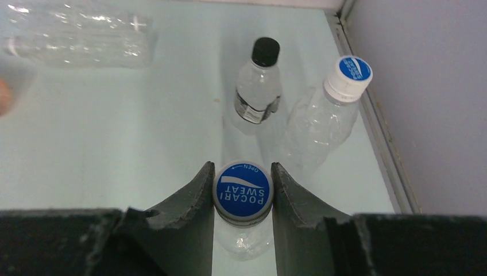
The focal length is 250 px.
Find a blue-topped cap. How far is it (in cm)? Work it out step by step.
Location: (242, 183)
Edge pixels: (243, 161), (243, 226)
Apparent size = 226 - 161 = 65 px
Real size ≈ 3.0 cm
Distance = focal length · real size / apparent size = 250 · 3.0 / 65 = 11.5 cm
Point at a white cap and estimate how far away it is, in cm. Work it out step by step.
Location: (349, 79)
Edge pixels: (335, 99), (361, 59)
Apparent size = √((361 - 335)² + (99 - 59)²) = 48 px
Real size ≈ 3.6 cm
Distance = focal length · real size / apparent size = 250 · 3.6 / 48 = 18.8 cm
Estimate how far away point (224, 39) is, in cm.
48.9
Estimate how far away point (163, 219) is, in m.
0.069
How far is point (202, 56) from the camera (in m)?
0.461
